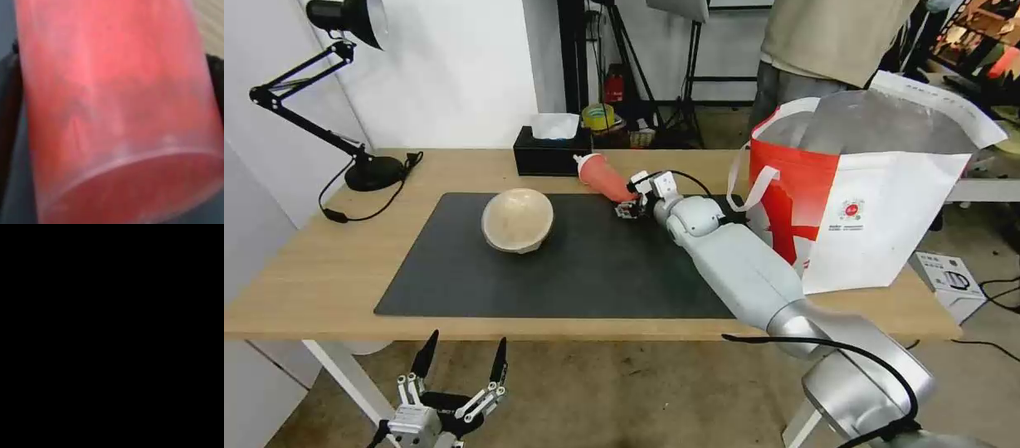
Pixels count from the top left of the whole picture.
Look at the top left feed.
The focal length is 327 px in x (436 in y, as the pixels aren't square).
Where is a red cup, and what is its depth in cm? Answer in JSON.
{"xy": [101, 16], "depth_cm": 10.2}
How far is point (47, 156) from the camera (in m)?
0.099
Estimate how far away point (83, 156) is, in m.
0.091
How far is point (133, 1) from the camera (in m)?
0.104
